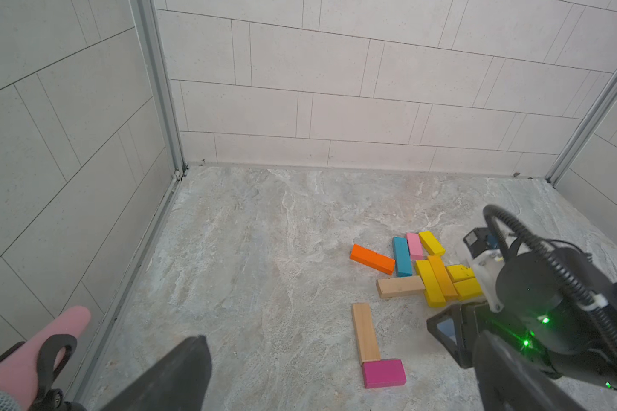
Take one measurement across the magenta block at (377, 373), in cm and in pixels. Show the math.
Actual size ≈ 6.0 cm
Edge pixels: (363, 375), (404, 371)
Size in pixels = √((404 - 363)² + (375 - 371)²) = 41 px
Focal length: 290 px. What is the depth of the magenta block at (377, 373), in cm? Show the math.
Depth = focal length · actual size / size in pixels = 290 · 6.0 / 41 = 42.4 cm
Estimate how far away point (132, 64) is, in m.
0.52
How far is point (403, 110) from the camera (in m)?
0.75
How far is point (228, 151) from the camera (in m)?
0.74
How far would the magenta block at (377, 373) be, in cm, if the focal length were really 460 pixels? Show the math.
Depth = focal length · actual size / size in pixels = 460 · 6.0 / 41 = 67.3 cm
